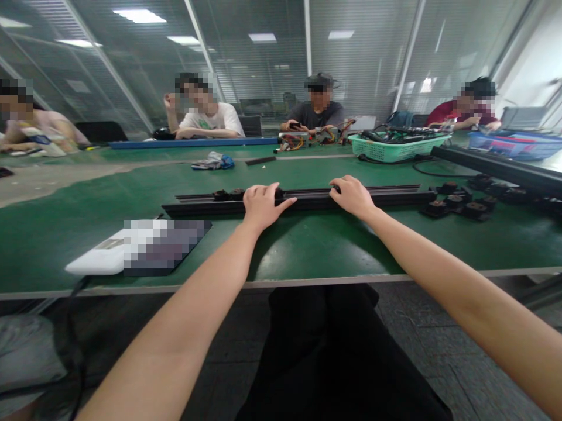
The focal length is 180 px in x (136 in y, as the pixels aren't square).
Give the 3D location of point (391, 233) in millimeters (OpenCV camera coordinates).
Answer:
(172, 48, 259)

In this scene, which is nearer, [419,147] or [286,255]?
[286,255]

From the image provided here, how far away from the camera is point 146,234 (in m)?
0.389

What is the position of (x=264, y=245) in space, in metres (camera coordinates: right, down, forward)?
(-0.029, 0.086, 0.343)

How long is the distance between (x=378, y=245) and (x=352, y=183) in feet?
0.536

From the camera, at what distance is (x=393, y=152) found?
2.166ft

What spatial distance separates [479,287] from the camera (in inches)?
6.25

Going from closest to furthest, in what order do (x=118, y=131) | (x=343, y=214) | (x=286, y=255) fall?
1. (x=286, y=255)
2. (x=343, y=214)
3. (x=118, y=131)

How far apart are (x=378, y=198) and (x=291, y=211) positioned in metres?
0.210

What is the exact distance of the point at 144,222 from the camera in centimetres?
50.9

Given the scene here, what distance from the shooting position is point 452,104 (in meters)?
1.350

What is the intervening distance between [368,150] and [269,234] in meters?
0.689

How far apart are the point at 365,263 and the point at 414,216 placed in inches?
8.45

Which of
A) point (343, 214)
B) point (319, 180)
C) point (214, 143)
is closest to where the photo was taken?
point (343, 214)

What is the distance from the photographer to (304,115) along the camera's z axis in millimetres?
1697

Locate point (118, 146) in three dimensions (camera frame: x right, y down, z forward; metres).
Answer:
(-1.049, -0.554, 1.457)

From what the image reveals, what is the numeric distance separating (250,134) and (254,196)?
1.935 metres

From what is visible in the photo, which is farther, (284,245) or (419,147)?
(419,147)

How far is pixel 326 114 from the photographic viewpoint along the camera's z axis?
1.619 metres

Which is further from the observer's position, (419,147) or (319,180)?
(419,147)

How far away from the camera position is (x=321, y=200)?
1.399 feet

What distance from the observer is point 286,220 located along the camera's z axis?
401 millimetres

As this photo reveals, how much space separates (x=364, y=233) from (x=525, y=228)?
0.319 meters
